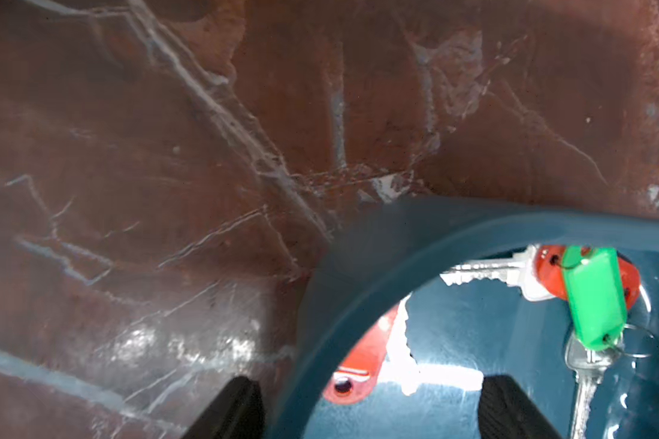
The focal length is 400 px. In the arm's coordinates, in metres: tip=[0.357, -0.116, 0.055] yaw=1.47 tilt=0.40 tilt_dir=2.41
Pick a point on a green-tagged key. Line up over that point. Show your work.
Green-tagged key: pixel (594, 284)
Going straight down, the gripper lands at: (340, 308)
Gap right in the picture ~ 0.086 m
Gap up in the picture ~ 0.006 m
Picture right, in the arm's axes = (cos(yaw), sin(yaw)) = (cos(1.47), sin(1.47)) = (0.101, 0.995)
Picture up, in the arm's axes = (-sin(yaw), cos(yaw)) = (-0.995, 0.101)
Move = gap right * picture right + gap up * picture up = 0.086 * (0.101, 0.995) + 0.006 * (-0.995, 0.101) = (0.003, 0.086) m
New position = tip + move = (0.357, -0.116) + (0.003, 0.086) = (0.360, -0.030) m
Distance to move = sqrt(0.003**2 + 0.086**2) = 0.086 m
Lined up before the move (within 0.02 m)? 0.086 >= 0.02, so no
